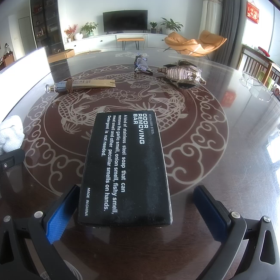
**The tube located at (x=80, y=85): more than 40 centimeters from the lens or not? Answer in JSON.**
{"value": false}

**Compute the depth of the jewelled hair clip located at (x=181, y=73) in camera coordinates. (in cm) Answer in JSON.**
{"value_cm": 22.4}

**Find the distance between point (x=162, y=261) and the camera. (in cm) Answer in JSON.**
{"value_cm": 7.4}

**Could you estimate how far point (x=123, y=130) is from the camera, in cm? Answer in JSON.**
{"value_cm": 12.4}

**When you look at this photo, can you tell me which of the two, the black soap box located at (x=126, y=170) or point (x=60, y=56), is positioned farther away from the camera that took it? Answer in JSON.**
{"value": "point (x=60, y=56)"}

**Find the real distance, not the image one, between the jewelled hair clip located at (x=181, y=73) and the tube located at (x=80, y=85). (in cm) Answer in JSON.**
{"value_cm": 19.4}

